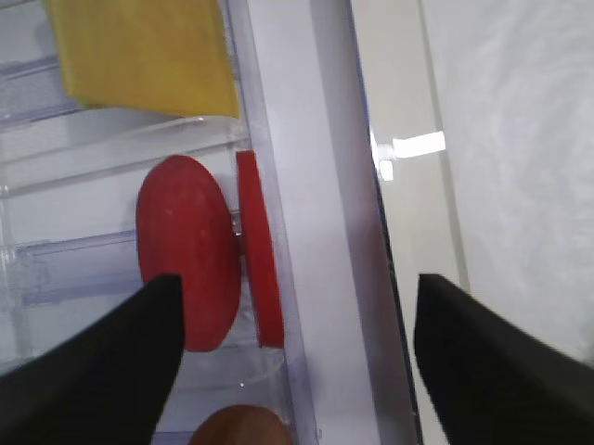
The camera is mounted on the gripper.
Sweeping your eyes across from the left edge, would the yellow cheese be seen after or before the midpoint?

before

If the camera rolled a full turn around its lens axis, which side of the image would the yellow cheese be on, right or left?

left

